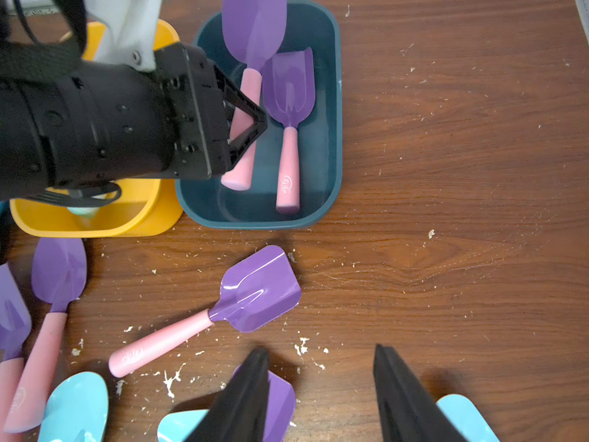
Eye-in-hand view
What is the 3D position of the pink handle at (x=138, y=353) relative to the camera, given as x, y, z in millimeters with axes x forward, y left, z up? (257, 178, -128)
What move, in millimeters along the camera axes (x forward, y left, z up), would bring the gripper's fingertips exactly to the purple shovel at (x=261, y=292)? (173, 53, -20)
